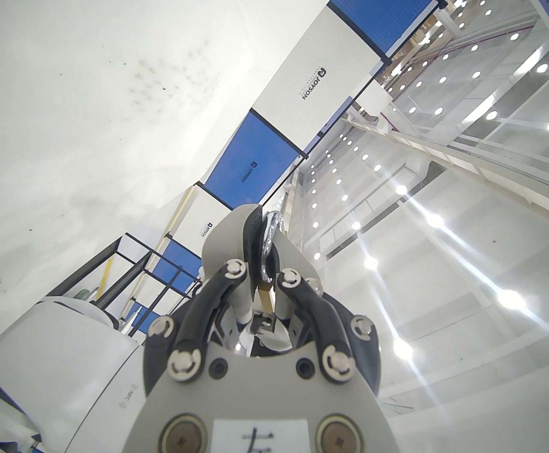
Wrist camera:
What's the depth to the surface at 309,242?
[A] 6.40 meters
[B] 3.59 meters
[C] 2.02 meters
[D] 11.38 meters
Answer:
[D]
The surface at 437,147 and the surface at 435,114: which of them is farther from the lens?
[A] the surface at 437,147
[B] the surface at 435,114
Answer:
[B]
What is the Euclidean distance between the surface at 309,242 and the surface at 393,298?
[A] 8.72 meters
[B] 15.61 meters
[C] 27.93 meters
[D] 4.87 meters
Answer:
[D]
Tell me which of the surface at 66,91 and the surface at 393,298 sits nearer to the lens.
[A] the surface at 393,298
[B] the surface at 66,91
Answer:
[B]
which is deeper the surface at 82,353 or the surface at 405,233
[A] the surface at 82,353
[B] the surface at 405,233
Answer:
[B]
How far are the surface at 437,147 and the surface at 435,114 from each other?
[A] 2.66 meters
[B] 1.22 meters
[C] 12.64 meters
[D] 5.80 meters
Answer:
[A]
